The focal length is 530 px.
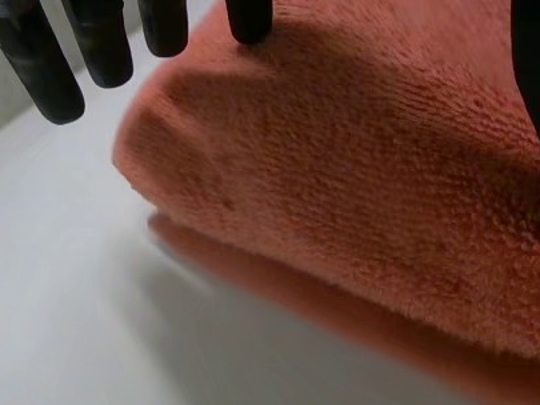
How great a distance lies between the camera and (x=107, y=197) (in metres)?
0.289

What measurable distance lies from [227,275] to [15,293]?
12.9 centimetres

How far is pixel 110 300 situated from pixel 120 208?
0.072 metres

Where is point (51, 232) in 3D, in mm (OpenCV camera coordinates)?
(-122, 17, 289)

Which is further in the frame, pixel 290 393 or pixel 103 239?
pixel 103 239

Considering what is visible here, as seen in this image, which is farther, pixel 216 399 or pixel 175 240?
pixel 175 240

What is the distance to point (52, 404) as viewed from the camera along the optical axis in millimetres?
175

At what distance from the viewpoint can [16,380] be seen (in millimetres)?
196

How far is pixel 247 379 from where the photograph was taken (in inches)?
5.77

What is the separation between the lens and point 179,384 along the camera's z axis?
156mm

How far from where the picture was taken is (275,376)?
0.144 m

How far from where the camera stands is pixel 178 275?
0.201 m

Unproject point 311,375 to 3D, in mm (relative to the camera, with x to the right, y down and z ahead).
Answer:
(11, 47, 139)

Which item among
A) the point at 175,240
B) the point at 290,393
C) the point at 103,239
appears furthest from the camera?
the point at 103,239

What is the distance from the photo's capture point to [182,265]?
8.06 inches

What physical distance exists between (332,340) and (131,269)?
0.347 feet

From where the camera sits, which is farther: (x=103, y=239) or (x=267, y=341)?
(x=103, y=239)

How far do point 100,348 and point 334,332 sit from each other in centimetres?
9.1

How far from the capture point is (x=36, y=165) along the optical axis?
40.0cm

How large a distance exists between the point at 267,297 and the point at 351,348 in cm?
3.8

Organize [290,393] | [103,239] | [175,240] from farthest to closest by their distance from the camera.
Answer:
[103,239] → [175,240] → [290,393]

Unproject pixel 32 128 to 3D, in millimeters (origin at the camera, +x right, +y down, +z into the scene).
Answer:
(-232, -72, 513)

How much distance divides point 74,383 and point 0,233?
7.18 inches
